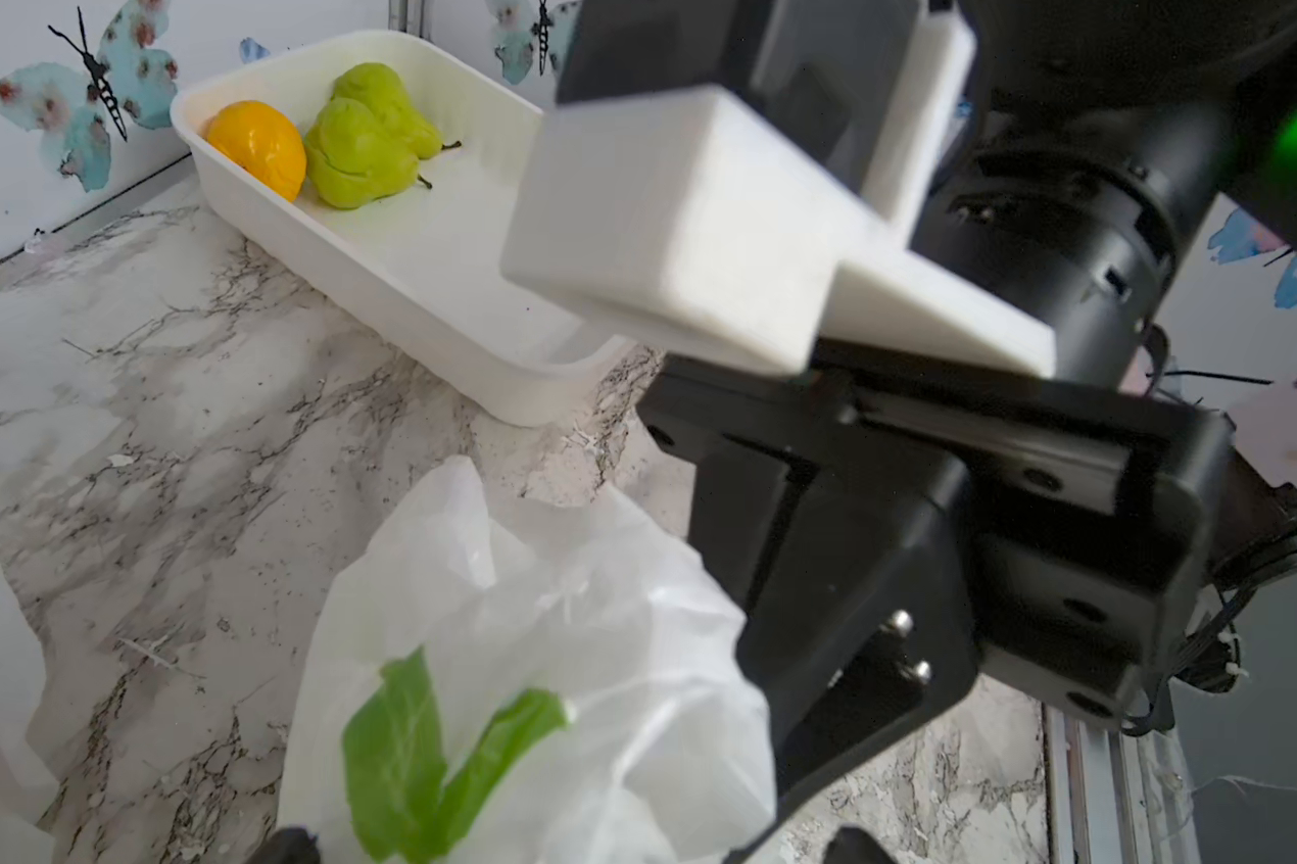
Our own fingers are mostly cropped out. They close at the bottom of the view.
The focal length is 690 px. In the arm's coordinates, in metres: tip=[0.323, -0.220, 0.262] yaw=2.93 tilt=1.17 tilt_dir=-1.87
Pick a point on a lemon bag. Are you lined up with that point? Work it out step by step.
Lemon bag: at (525, 690)
Going straight down, the gripper lands at: (559, 854)
Error right in the image ≈ -0.009 m
Error up in the image ≈ 0.012 m
Image right, in the arm's axes = (cos(yaw), sin(yaw)) = (cos(2.93), sin(2.93)) = (-0.978, 0.210)
Image up, in the arm's axes = (-sin(yaw), cos(yaw)) = (-0.210, -0.978)
Move = error right × image right + error up × image up = -0.009 × (-0.978, 0.210) + 0.012 × (-0.210, -0.978) = (0.006, -0.014) m
Goal = tip + move = (0.323, -0.220) + (0.006, -0.014) = (0.329, -0.234) m
Distance to move = √(0.006² + (-0.014)²) = 0.015 m
Lined up (within 0.02 m)? 0.015 < 0.02, so yes
